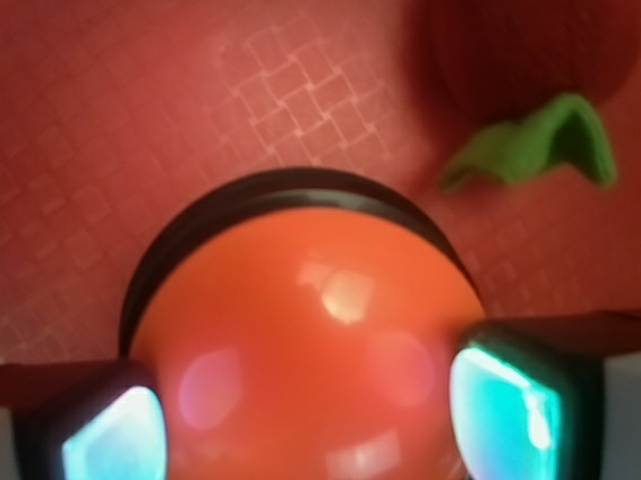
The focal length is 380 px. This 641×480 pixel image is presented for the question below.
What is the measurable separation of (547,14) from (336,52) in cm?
4.8

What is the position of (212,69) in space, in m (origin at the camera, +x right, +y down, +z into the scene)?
(-0.026, -0.042, 0.090)

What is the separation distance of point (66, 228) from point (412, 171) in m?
0.088

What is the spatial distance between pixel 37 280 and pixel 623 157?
0.550 feet

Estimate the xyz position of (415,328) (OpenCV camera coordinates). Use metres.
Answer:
(0.018, 0.017, 0.070)

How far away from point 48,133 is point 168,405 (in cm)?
7.0

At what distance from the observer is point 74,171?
0.280 feet

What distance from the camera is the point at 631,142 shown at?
4.34 inches

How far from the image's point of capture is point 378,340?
6.8cm

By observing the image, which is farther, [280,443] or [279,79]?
[279,79]

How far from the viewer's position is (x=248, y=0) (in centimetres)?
9.0

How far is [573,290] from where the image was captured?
0.110 m

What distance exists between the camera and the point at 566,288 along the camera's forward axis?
110 millimetres

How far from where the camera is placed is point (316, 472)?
0.223 ft

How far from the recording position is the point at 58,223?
8.6 centimetres

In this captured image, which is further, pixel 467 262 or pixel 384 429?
pixel 467 262

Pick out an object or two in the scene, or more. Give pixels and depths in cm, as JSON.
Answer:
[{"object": "orange button", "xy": [302, 353], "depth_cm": 6.6}]
